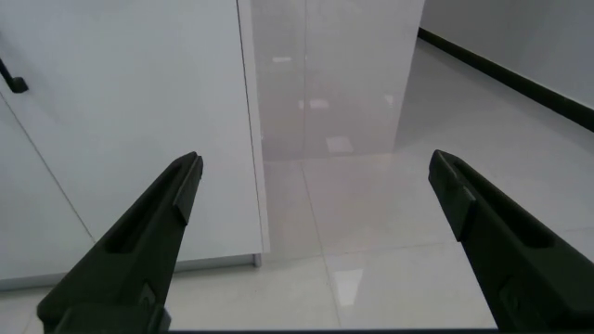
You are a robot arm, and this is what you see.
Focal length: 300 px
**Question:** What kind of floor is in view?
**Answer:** A shiny, pale tiled floor

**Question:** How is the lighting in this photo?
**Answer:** The lighting is rather dim, with bright reflections showing on the shiny surfaces.

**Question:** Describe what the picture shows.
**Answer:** Two black gripper fingers reach into view above a glossy pale tiled floor, with a white cabinet-like unit on the left and a pale wall with a dark base strip at the upper right.

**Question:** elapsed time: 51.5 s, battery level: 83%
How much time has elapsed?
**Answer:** The elapsed time is 51.5 s.

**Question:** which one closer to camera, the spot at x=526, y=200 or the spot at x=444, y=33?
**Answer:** spot at x=526, y=200

